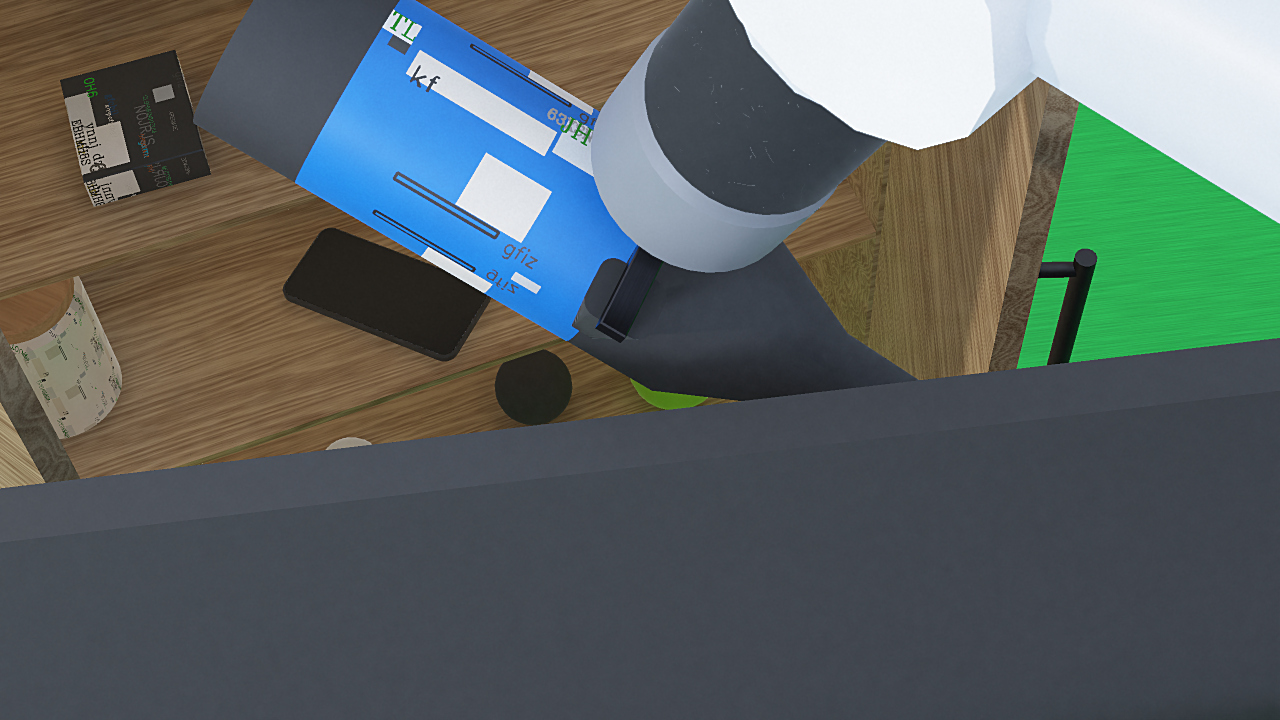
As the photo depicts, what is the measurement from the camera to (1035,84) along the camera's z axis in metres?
0.870

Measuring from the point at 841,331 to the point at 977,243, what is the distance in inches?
13.48

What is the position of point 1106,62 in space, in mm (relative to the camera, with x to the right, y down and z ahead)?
(100, -64, 434)

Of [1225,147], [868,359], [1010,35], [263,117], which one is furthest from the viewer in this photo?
[868,359]

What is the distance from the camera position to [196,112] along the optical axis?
0.685m

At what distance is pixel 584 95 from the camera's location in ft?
4.307

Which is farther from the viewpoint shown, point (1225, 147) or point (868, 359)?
point (868, 359)

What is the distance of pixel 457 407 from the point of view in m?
1.775

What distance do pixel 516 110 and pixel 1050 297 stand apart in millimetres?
1217

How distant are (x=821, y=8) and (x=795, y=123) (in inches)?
2.79

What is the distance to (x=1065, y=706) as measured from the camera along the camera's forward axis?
0.869 metres

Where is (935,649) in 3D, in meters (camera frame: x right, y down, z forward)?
(0.117, 0.115, 0.802)

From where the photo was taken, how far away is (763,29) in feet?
1.673

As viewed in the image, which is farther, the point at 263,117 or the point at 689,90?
the point at 263,117

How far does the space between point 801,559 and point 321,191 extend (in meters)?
0.212

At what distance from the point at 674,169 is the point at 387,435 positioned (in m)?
1.185

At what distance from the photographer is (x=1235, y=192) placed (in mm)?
429

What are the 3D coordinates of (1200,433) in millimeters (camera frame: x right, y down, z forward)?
(188, 25, 679)

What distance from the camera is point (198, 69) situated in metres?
1.335

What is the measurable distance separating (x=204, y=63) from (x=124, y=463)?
0.310 m

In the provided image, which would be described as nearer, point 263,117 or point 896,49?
point 896,49

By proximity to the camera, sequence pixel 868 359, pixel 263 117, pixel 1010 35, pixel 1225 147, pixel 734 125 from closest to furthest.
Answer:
pixel 1225 147, pixel 1010 35, pixel 734 125, pixel 263 117, pixel 868 359

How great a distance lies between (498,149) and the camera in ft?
2.227
